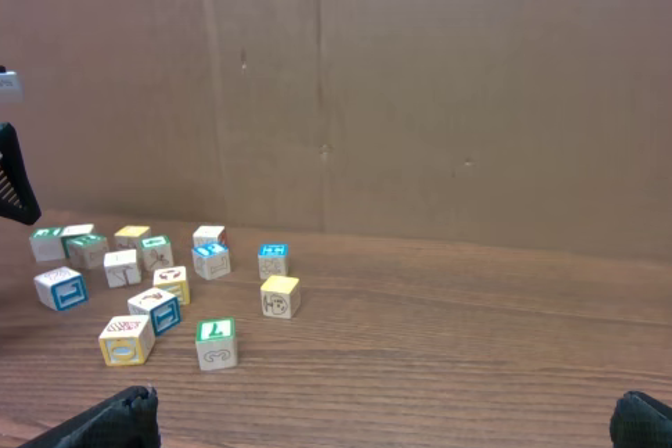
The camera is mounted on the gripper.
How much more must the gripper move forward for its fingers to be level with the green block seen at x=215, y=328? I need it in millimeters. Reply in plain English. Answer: Depth-wise, along the approach, the green block seen at x=215, y=328 lies in front of the fingers by 244 mm.
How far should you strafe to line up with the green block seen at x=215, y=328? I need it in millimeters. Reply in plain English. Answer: The off-center distance of the green block seen at x=215, y=328 from the gripper centerline is 156 mm to the left.
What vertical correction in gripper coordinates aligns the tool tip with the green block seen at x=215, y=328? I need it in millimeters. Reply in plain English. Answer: In the gripper frame, the vertical correction needed to align with the green block seen at x=215, y=328 is 148 mm down.
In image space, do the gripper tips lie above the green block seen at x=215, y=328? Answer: No.
